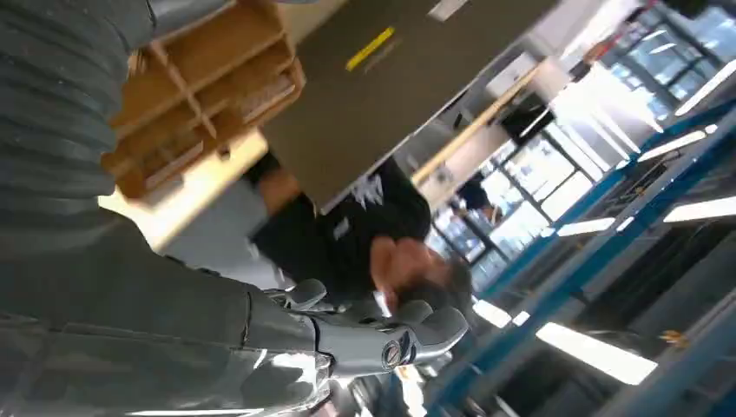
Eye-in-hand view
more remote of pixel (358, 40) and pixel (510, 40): pixel (358, 40)
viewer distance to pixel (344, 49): 45.2 centimetres
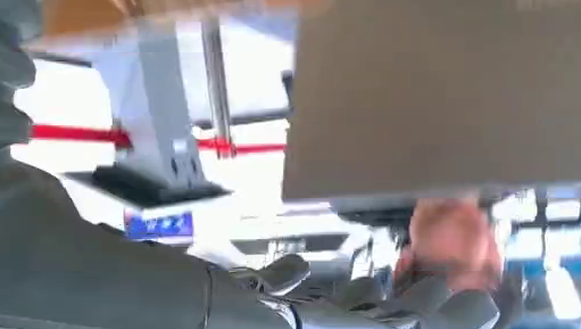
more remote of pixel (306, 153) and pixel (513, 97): pixel (306, 153)
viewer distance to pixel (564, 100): 22.7 centimetres
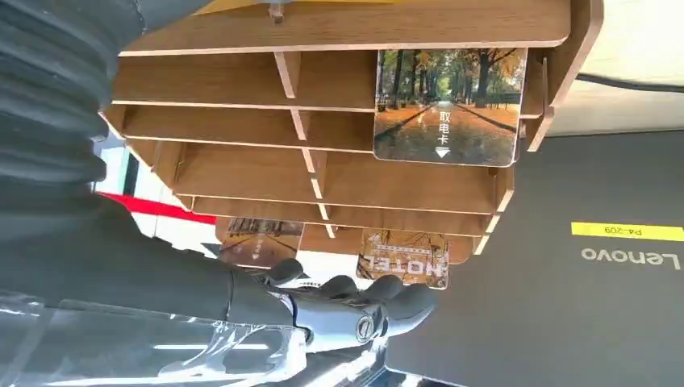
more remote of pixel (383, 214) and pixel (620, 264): pixel (620, 264)
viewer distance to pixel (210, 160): 23.0 centimetres
